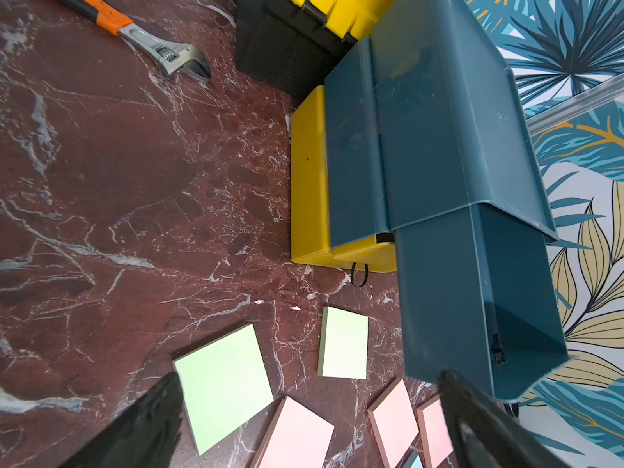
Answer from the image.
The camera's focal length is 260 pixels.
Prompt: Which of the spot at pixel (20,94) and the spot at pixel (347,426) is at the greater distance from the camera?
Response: the spot at pixel (347,426)

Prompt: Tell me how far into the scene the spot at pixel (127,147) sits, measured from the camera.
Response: 25.0 cm

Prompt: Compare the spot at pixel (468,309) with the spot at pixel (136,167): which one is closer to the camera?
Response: the spot at pixel (468,309)

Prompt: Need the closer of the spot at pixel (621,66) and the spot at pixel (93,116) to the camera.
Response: the spot at pixel (93,116)

